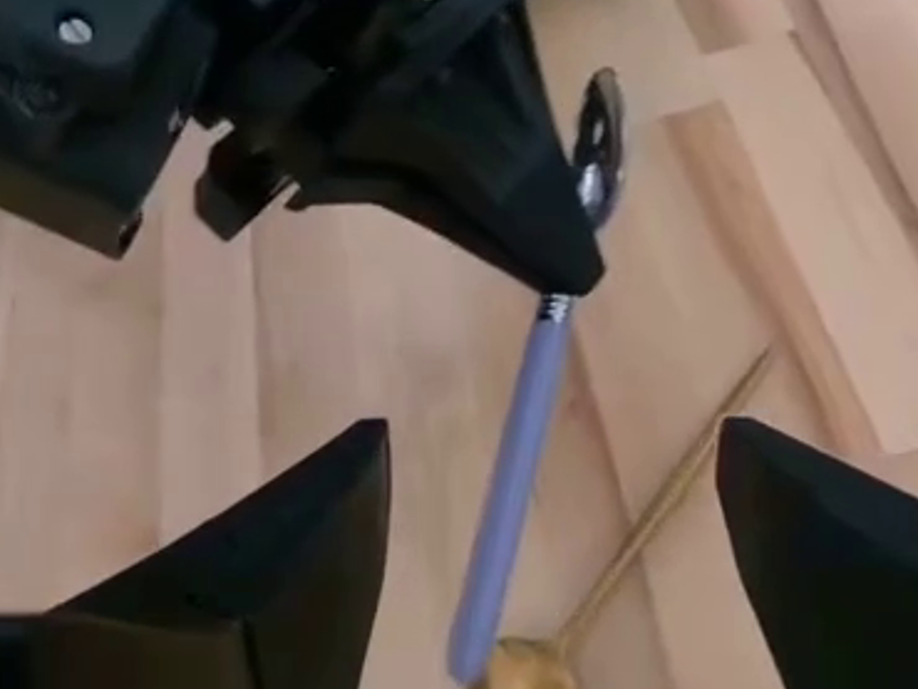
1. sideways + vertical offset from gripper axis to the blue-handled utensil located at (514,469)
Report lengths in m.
Left by 0.006 m, down by 0.045 m.
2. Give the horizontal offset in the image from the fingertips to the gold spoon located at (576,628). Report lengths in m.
Right by 0.018 m.
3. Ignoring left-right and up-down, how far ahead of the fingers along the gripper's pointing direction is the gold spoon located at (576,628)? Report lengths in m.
Around 0.123 m.
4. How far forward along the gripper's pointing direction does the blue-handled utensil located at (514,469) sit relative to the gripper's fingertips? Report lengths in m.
Around 0.066 m.
